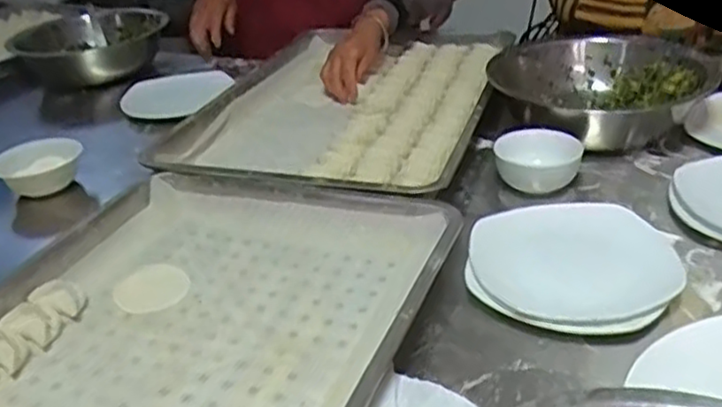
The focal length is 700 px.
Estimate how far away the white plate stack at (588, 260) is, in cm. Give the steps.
Edges: (464, 275), (687, 275)
True span ~ 20.8 cm
Span in pixels = 687 - 464 = 223 px
Depth = focal length * true span / span in pixels = 700 * 20.8 / 223 = 65.3 cm
